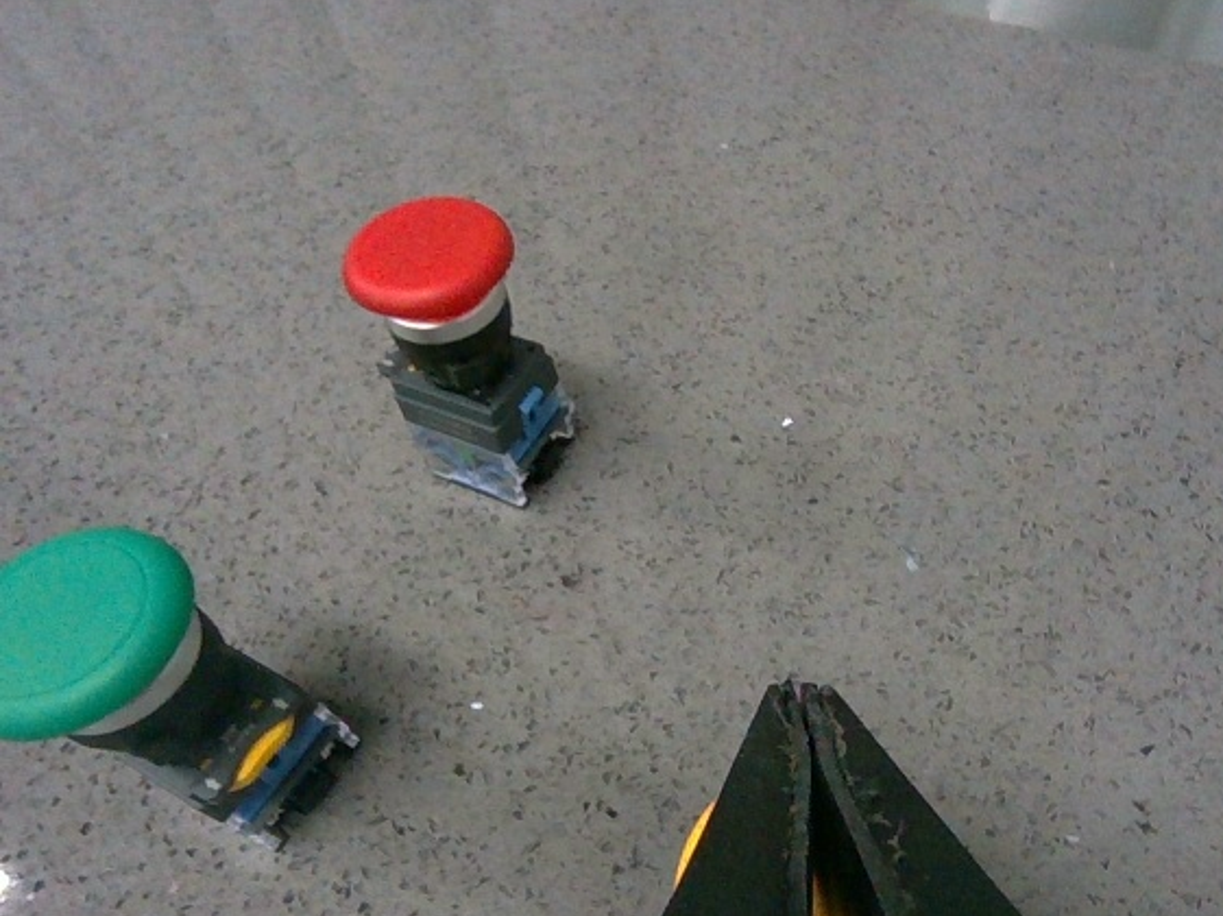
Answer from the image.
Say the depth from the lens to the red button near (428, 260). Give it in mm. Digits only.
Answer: 192
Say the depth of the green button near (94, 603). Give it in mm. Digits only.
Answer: 144
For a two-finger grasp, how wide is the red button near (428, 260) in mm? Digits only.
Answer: 37
